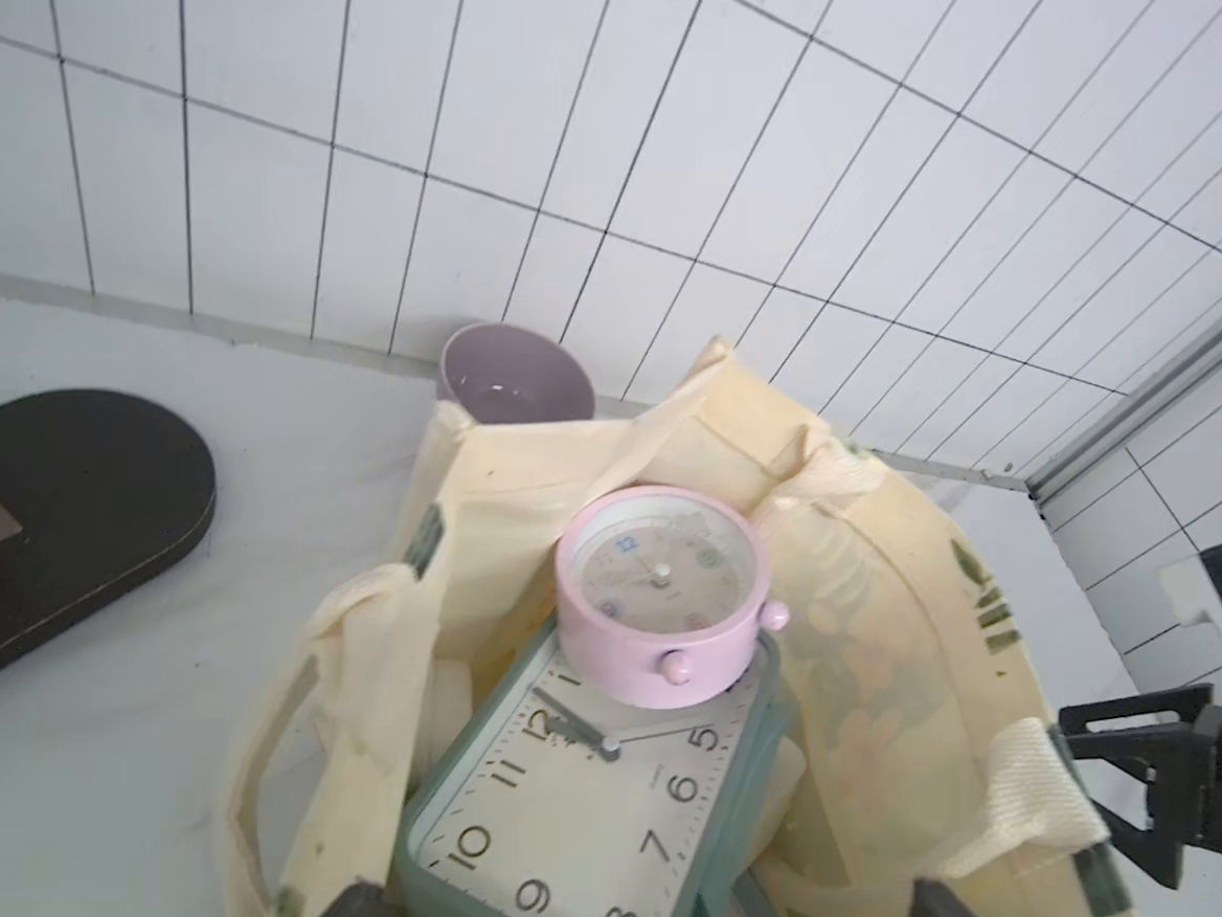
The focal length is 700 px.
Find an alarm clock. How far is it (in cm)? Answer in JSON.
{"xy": [570, 857], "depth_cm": 23.0}
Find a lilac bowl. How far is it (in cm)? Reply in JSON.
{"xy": [515, 377], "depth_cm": 54.1}
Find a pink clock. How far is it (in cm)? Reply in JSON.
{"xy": [661, 565], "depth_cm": 27.3}
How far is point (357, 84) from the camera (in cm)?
42.2
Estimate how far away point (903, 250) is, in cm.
59.4
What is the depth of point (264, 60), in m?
0.41
